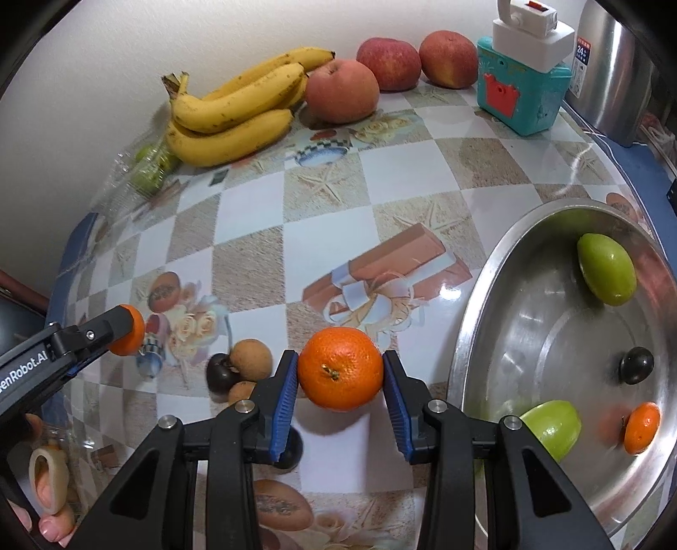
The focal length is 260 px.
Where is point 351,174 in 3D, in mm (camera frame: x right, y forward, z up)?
(10, 196, 80)

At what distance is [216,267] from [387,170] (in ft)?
0.509

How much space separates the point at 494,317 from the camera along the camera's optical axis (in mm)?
116

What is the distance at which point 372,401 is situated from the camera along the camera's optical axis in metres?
0.131

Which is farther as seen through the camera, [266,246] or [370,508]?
[266,246]

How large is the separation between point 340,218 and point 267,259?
0.060 m

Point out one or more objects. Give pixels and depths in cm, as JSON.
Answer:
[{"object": "dark cherry", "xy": [221, 373], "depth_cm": 13.9}, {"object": "steel bowl", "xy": [475, 322], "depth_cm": 10.5}]

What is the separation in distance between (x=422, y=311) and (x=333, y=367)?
0.068 m

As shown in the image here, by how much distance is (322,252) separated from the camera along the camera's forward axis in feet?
0.570

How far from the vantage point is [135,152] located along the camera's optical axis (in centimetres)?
31.2

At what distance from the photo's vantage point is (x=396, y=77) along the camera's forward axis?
0.217m

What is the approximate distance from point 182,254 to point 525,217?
268 mm

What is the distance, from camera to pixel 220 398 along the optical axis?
0.152 metres

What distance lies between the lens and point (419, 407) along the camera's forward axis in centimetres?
7.4

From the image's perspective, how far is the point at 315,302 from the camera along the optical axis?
162 mm

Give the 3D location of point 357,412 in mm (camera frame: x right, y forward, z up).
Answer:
(11, 131, -76)

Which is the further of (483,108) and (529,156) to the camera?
(483,108)
